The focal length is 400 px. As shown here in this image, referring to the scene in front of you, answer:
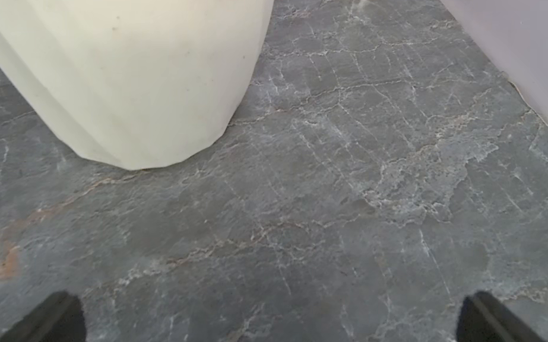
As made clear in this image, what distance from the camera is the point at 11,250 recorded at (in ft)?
0.582

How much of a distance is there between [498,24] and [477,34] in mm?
27

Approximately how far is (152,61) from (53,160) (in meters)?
0.105

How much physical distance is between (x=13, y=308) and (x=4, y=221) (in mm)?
38

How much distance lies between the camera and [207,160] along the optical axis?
212 mm

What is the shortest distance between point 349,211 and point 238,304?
7.0cm

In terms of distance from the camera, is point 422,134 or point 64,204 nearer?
point 64,204

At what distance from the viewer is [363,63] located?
10.73 inches

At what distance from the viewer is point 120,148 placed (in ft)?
0.585

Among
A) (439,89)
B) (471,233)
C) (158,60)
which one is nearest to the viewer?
(158,60)

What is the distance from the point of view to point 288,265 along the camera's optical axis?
0.193m

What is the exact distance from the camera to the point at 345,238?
0.669ft

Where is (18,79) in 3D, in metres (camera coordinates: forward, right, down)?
(0.141, -0.094, -0.032)

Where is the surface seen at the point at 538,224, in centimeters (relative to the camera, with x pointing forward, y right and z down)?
(22.5, 14.0, 2.5)

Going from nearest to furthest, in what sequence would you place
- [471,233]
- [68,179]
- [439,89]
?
[68,179] < [471,233] < [439,89]

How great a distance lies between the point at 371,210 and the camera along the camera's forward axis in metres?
0.214

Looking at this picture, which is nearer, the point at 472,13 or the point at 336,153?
the point at 336,153

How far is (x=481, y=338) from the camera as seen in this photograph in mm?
96

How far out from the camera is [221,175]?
0.686 feet

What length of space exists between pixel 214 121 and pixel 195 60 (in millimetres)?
56

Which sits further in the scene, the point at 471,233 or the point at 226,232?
the point at 471,233

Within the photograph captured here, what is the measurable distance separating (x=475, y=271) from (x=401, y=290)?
0.132 feet

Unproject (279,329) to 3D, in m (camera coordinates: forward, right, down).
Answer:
(0.180, 0.002, 0.059)
